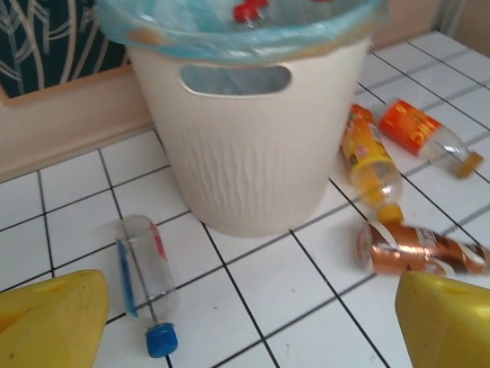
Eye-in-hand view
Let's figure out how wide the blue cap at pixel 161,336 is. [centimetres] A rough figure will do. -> 3 cm
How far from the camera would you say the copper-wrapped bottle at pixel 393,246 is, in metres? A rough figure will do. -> 0.39 m
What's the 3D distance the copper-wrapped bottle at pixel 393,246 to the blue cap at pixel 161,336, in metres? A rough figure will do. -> 0.26 m
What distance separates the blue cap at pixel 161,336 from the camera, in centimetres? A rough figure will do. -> 36 cm
